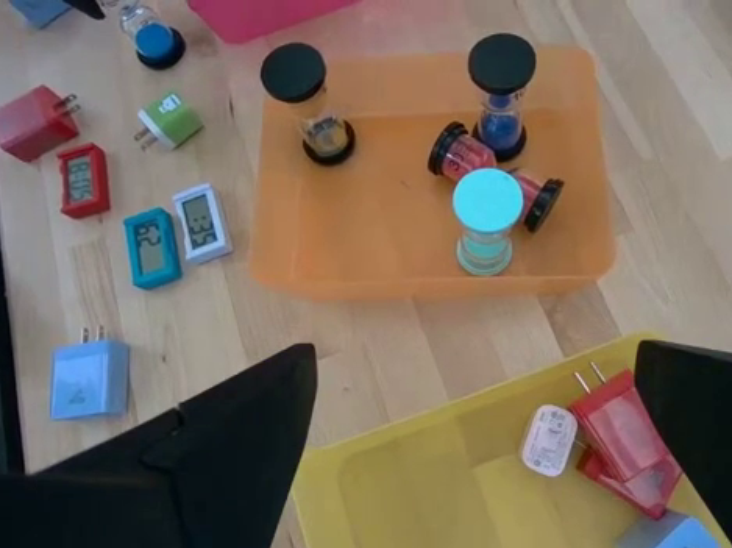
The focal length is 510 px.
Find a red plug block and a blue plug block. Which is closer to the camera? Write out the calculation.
Red plug block: at (33, 124), depth ≈ 45.1 cm
Blue plug block: at (88, 364), depth ≈ 38.4 cm
Depths: 38.4 < 45.1
Closer to the camera: blue plug block
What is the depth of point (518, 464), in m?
0.364
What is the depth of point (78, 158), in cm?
45.3
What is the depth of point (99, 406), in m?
0.373
